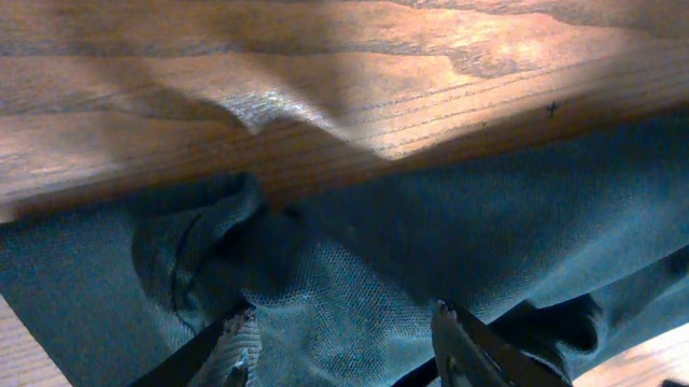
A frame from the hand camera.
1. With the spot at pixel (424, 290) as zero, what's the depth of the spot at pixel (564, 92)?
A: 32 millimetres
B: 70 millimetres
A
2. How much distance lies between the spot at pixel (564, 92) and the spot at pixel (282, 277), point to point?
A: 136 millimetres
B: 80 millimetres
A
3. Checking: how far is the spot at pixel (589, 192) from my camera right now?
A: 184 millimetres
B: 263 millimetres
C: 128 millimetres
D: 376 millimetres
C
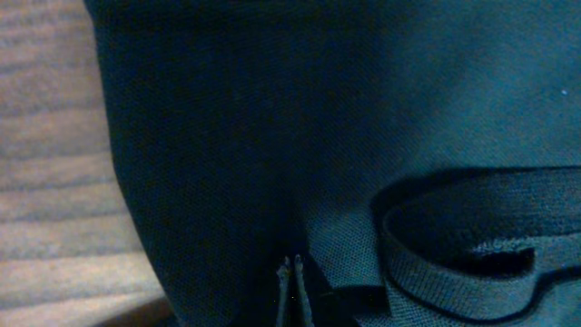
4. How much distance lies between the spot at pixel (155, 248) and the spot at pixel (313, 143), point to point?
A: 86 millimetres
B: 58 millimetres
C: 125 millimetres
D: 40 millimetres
B
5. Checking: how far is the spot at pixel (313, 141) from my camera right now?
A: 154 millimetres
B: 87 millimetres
B
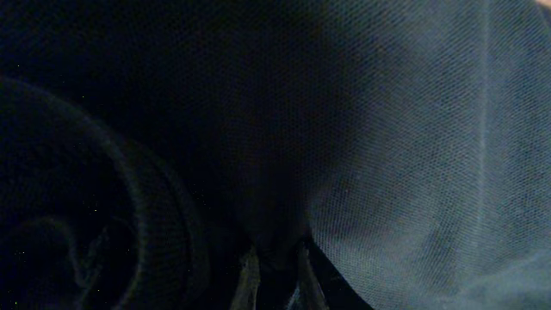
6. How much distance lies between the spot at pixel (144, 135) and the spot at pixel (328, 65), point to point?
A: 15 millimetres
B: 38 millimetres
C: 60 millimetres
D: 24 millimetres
C
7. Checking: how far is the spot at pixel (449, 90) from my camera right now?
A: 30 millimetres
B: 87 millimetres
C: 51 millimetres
B
